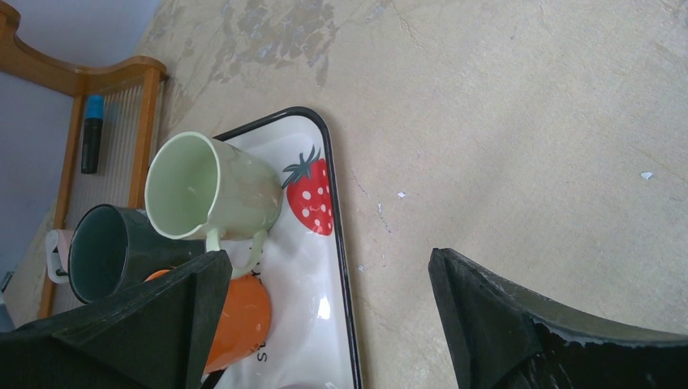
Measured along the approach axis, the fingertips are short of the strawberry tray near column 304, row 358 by 1.9 centimeters.
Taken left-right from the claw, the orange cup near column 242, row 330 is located 8.1 centimeters to the left.
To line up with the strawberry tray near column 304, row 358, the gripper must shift left.
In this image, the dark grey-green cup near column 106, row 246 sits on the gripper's left.
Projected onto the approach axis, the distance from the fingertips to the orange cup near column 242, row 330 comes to 3.2 centimeters.
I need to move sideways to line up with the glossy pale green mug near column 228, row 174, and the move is 8.6 centimeters to the left.
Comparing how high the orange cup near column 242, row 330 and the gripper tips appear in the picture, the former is lower.
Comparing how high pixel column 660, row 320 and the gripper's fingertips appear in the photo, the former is lower.
